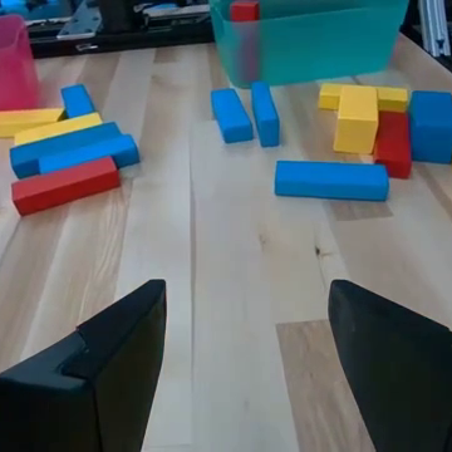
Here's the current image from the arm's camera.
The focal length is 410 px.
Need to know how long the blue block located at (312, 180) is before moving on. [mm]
74 mm or so.
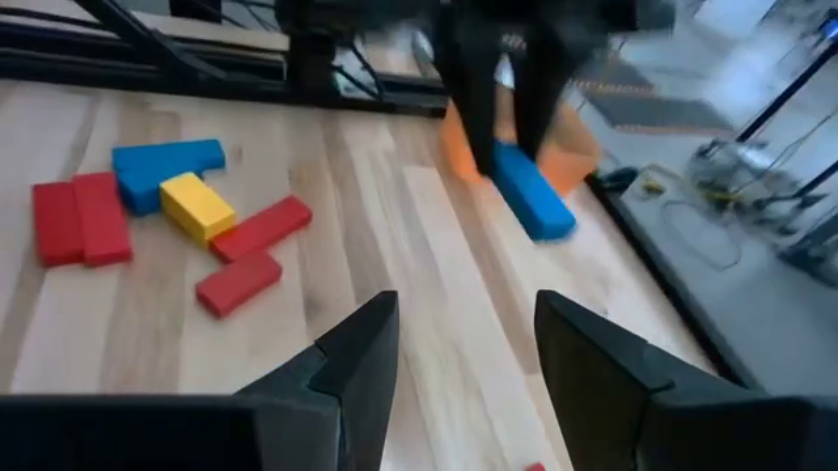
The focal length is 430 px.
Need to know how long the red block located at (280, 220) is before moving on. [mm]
91 mm or so.
